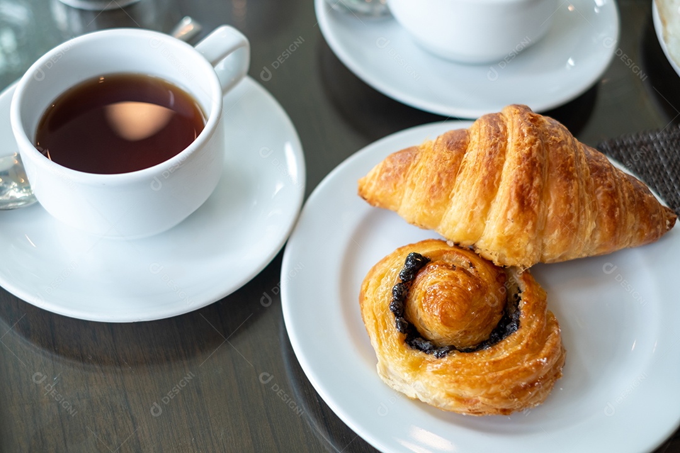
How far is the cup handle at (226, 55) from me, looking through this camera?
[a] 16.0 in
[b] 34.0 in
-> a
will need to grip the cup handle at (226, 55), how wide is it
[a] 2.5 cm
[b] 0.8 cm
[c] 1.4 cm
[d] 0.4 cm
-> a
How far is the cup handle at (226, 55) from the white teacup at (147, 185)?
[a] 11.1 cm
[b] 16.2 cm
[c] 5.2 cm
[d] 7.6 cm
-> d
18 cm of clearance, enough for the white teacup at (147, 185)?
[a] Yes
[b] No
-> a
